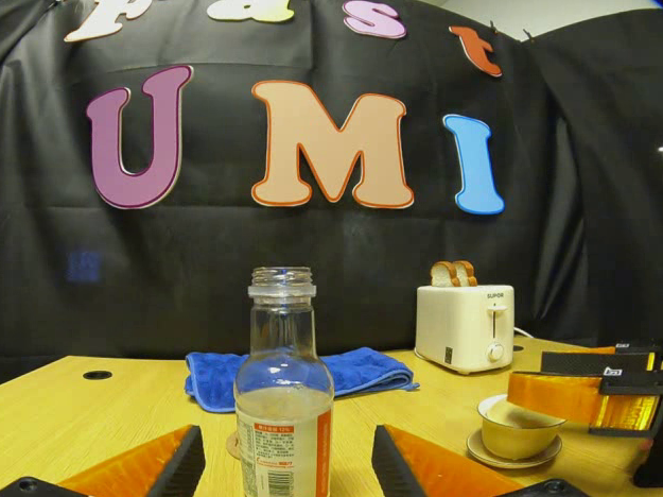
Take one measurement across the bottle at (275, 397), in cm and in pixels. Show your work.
True size ~ 5.6 cm
Edge pixels: (234, 397), (333, 397)
Size in pixels = 333 - 234 = 99 px
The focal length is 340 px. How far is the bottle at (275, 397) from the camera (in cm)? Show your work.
Depth = focal length * true size / size in pixels = 340 * 5.6 / 99 = 19.2 cm
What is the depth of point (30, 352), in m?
0.575
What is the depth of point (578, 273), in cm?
67.3
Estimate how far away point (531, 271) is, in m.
0.656
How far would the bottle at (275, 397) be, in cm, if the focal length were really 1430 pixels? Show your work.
Depth = focal length * true size / size in pixels = 1430 * 5.6 / 99 = 80.9 cm
